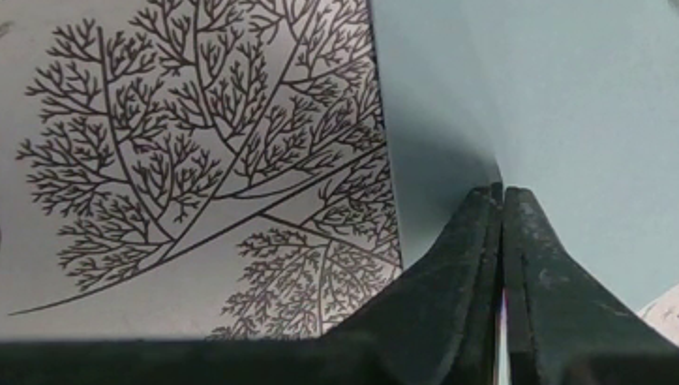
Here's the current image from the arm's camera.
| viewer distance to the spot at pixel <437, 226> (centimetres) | 15 |
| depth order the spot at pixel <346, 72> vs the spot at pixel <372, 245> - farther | spot at pixel <372, 245> |
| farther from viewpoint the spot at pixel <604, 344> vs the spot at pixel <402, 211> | spot at pixel <402, 211> |
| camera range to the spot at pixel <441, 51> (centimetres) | 13 |
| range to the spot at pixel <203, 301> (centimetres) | 13 |
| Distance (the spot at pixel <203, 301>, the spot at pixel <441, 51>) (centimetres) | 5 |
